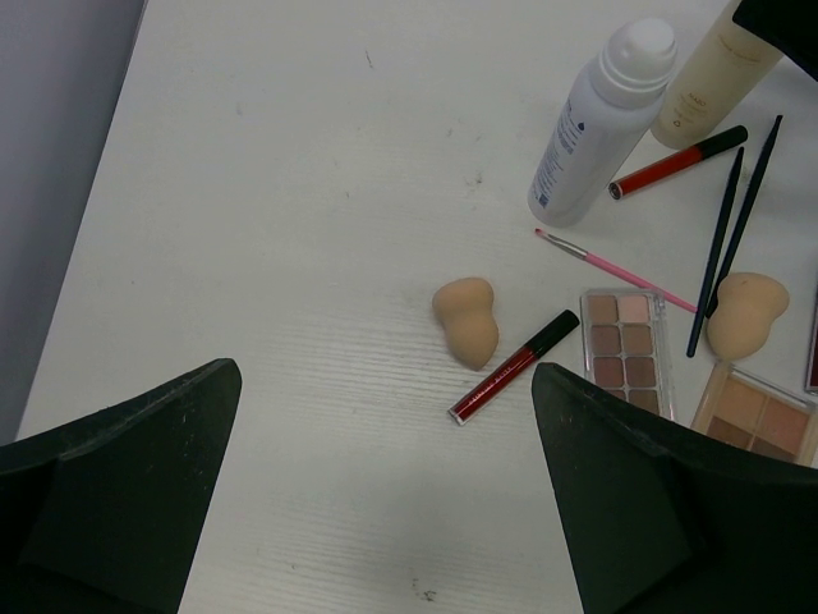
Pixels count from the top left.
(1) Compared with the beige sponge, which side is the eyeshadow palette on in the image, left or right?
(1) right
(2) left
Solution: 1
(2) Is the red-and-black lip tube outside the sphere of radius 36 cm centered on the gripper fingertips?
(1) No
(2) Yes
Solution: 1
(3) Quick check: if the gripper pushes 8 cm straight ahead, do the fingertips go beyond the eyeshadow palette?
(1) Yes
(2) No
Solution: 2
